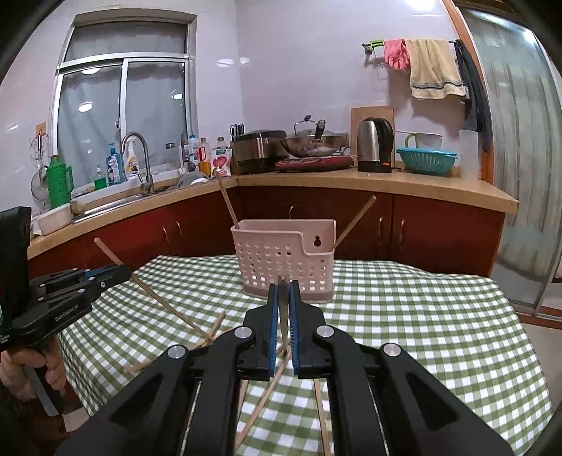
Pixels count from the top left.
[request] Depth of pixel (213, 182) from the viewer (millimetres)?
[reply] 969
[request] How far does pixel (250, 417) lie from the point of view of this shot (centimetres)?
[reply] 18.2
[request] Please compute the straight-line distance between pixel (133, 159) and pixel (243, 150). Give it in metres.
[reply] 0.739
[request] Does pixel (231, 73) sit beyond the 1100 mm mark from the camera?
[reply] yes
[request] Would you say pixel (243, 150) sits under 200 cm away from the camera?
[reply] yes
